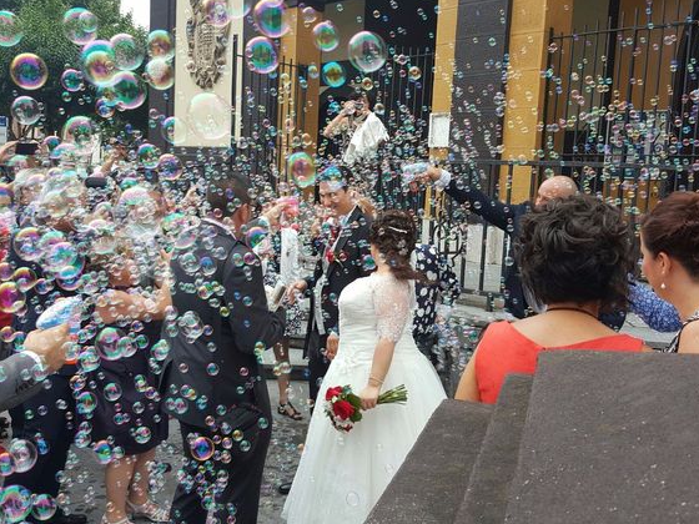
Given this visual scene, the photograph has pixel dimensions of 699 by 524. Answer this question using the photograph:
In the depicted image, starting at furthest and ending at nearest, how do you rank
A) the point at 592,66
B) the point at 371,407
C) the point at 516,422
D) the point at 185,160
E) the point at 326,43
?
1. the point at 185,160
2. the point at 592,66
3. the point at 326,43
4. the point at 371,407
5. the point at 516,422

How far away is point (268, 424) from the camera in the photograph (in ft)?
10.7

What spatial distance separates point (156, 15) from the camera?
16.4 m

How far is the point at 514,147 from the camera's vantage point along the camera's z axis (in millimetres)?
9318

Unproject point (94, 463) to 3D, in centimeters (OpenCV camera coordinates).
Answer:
(-176, 139, 480)

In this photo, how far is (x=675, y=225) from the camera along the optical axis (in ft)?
7.19

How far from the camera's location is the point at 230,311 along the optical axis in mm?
3113

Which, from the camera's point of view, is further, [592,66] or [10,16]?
[592,66]

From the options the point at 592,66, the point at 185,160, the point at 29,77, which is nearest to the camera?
the point at 29,77

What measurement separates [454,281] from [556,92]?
212 inches

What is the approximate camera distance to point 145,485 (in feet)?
13.7

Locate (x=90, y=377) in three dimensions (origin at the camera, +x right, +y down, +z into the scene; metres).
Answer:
(-1.43, 0.64, 3.86)

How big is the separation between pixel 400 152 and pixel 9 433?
261 inches

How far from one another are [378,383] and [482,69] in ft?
23.4

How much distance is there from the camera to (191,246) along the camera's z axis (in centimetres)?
332

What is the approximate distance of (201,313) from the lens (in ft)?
10.5

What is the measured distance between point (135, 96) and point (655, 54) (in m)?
8.89

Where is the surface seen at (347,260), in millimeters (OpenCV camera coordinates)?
(-12, -12, 4703)

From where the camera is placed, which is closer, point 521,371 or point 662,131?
point 521,371

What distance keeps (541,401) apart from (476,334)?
5315mm

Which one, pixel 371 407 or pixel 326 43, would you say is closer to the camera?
pixel 371 407

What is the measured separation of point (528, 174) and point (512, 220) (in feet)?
15.0

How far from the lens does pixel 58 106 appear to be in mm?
31842
